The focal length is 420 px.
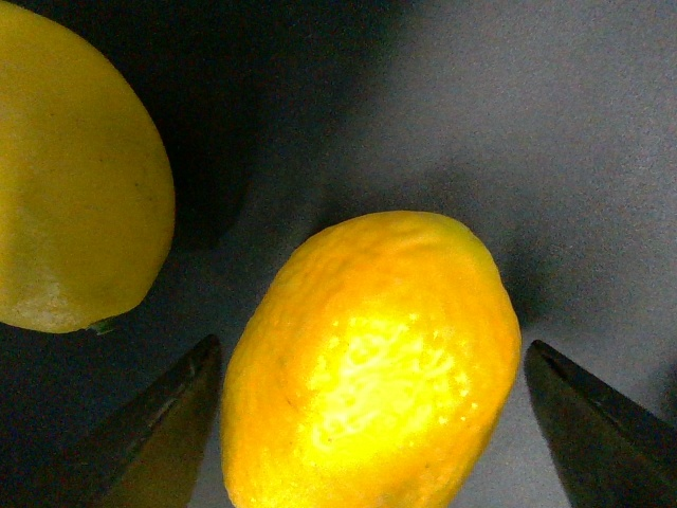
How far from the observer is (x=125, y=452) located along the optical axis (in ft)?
0.208

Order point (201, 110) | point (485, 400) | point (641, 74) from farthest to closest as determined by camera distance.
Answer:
point (201, 110)
point (641, 74)
point (485, 400)

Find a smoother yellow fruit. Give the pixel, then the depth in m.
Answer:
(74, 180), 0.082 m

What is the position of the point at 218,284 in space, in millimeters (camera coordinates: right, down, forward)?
(-37, 8, 131)

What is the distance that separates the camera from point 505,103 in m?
0.101

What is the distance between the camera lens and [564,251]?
10.6cm

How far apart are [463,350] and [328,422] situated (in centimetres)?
2.6

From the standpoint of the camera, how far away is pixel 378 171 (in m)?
0.111

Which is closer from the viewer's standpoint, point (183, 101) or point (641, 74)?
point (641, 74)

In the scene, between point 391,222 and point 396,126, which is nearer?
point 391,222

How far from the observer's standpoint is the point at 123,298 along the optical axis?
9.8 centimetres

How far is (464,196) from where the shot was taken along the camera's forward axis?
0.107 m

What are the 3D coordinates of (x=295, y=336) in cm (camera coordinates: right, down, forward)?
(-0.8, 1.3, 7.4)

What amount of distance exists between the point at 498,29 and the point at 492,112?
0.019m

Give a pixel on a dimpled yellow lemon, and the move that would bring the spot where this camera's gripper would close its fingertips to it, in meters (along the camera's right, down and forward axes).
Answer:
(370,319), offset (-0.003, -0.013, -0.031)

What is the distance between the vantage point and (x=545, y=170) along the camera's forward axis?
10.2 cm

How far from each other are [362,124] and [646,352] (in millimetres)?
94

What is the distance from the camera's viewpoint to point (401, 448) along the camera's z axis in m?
0.069

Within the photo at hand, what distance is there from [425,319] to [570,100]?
6.8 cm
